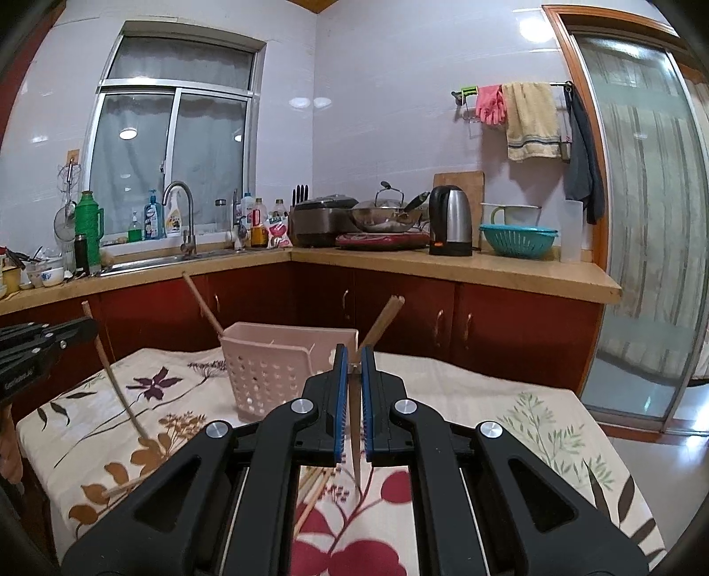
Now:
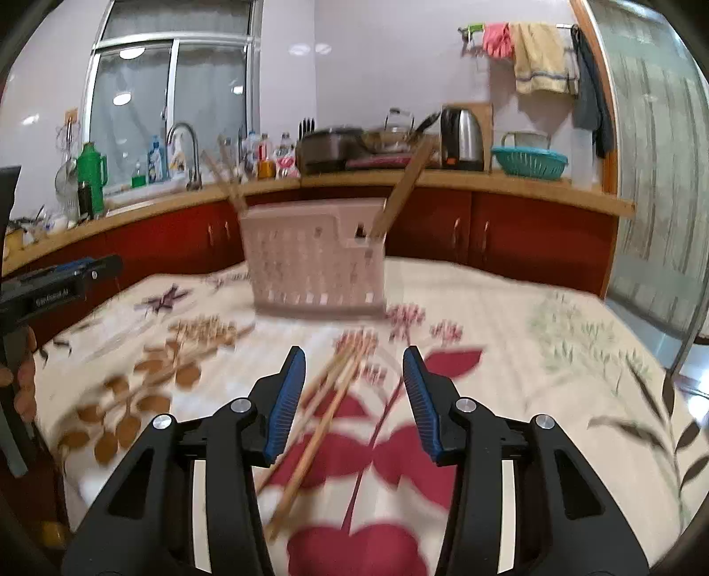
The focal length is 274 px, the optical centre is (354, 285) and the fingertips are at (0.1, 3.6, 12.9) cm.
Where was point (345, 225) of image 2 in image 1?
[317, 356]
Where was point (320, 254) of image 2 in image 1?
[294, 380]
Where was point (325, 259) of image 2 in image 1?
[298, 384]
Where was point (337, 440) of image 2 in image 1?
[302, 546]
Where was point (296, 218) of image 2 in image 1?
[270, 349]
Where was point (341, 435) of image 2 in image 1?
[306, 543]
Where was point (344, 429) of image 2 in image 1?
[308, 538]
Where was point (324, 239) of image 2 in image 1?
[297, 369]
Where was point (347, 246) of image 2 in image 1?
[319, 373]
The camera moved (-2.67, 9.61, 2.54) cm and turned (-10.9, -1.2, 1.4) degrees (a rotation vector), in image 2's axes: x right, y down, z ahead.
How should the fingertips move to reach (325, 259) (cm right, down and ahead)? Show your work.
Same point in image 1: (298, 384)
Lens distortion: too large to triangulate
Estimated depth ~ 32.3 cm
Right of the camera ~ -3.6 cm
Down from the camera ~ -3.1 cm
From the fingertips = (right, down, depth) - fingertips = (-3.6, -3.1, 32.3) - (0.1, 3.6, 12.9) = (-3.7, -6.7, 19.4) cm
Would closing now pinch that exact spot? no
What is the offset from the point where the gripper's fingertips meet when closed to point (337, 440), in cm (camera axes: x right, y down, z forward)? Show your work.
Same point in image 1: (302, 546)
Lens distortion: too large to triangulate
Estimated depth ~ 18.7 cm
Right of the camera ~ -1.3 cm
Down from the camera ~ 12.0 cm
From the fingertips = (right, down, depth) - fingertips = (-1.3, 12.0, 18.7) - (0.1, 3.6, 12.9) = (-1.4, 8.4, 5.8) cm
Would closing now pinch that exact spot? no
